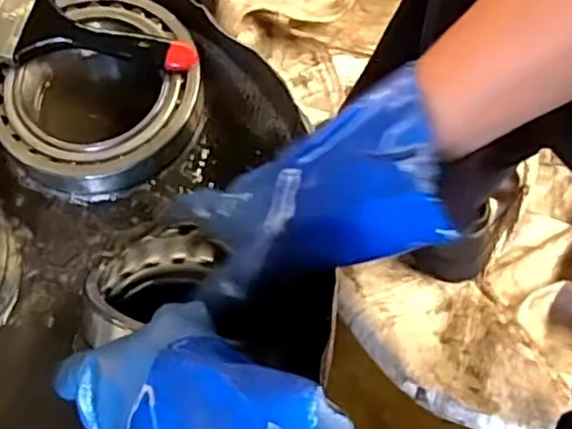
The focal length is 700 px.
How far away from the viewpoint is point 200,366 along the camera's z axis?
34.9cm

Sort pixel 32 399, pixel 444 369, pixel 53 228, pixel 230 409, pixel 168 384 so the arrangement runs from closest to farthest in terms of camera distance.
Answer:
pixel 230 409
pixel 168 384
pixel 32 399
pixel 53 228
pixel 444 369

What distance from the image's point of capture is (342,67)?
0.92 meters

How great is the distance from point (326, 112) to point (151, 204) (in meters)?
0.46

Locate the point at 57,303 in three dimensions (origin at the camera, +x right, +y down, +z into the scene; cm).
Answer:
(-16.7, 6.5, 50.1)

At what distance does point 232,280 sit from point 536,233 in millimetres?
568

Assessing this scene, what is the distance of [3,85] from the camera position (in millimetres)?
526

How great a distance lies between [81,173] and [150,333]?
0.529 ft

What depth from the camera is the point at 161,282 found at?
0.46m

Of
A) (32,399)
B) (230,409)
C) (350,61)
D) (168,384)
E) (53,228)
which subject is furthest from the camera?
(350,61)

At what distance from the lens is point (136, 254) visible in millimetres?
474

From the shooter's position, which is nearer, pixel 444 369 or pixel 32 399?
pixel 32 399

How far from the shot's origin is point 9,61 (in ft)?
1.70

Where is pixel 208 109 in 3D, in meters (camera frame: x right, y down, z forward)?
(-0.062, -0.084, 0.554)

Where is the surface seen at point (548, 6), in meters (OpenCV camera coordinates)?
(0.125, -0.100, 0.340)

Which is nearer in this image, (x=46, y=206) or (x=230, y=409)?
(x=230, y=409)

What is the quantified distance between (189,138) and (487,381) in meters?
0.42

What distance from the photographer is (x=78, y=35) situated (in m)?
0.52

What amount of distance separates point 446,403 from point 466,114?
44.4 centimetres

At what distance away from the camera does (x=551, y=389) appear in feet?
2.45

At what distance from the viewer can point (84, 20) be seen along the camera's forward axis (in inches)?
21.11

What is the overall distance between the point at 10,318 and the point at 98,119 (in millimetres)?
198

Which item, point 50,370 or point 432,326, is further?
point 432,326
